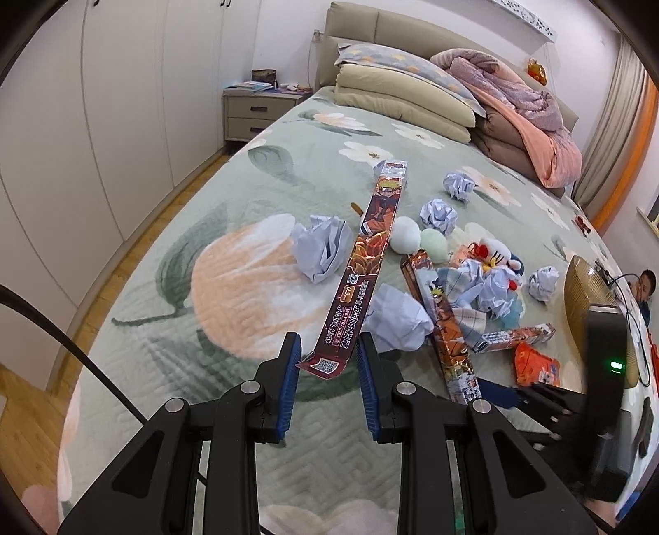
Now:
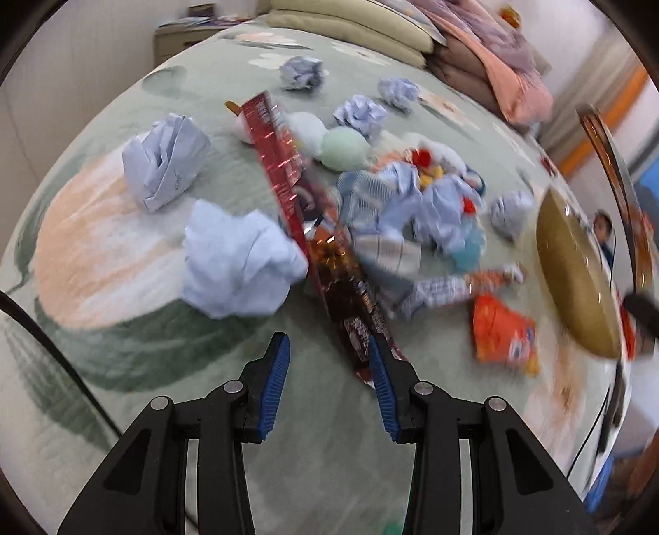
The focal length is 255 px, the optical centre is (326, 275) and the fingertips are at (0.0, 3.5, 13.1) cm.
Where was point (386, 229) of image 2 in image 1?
[463, 302]
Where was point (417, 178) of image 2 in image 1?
[481, 269]
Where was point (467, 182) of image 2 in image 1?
[511, 267]
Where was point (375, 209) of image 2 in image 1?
[459, 291]
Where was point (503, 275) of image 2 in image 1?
[535, 331]
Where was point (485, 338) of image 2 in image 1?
[522, 372]
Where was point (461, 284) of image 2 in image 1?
[506, 334]
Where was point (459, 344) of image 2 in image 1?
[506, 376]
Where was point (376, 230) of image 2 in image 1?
[458, 303]
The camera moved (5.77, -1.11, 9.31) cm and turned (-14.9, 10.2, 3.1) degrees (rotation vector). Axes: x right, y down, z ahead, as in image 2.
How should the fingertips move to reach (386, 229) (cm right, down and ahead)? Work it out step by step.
Same point in image 1: (463, 302)
Lens distortion: too large to triangulate
Estimated depth ~ 15.5 cm
Right of the camera ~ 3.8 cm
Down from the camera ~ -2.9 cm
Offset = (right, down, depth) - fingertips = (3.8, -2.9, 15.5) - (0.0, 3.5, 13.1) = (3.8, -6.4, 2.4) cm
Is that point where the fingertips would close? no
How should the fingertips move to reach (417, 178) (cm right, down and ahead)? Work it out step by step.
Same point in image 1: (481, 269)
Lens distortion: too large to triangulate
Estimated depth ~ 15.7 cm
Right of the camera ~ 6.2 cm
Down from the camera ~ -6.6 cm
Offset = (right, down, depth) - fingertips = (6.2, -6.6, 15.7) - (0.0, 3.5, 13.1) = (6.2, -10.1, 2.6) cm
Is that point where the fingertips would close? no
